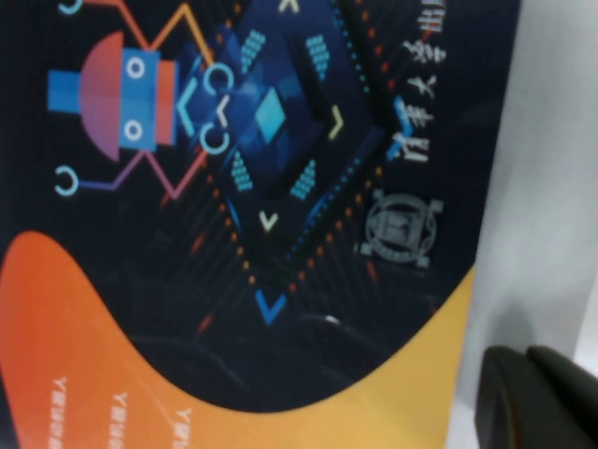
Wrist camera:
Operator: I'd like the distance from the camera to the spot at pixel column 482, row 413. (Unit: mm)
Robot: 116 mm
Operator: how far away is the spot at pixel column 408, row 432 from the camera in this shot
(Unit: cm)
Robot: 12.8 cm
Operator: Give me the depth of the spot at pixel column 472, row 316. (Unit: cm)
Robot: 12.3 cm
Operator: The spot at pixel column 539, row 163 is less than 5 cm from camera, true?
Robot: no
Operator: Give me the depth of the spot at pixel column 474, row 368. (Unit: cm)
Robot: 12.5 cm
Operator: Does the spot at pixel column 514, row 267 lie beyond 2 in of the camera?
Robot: yes
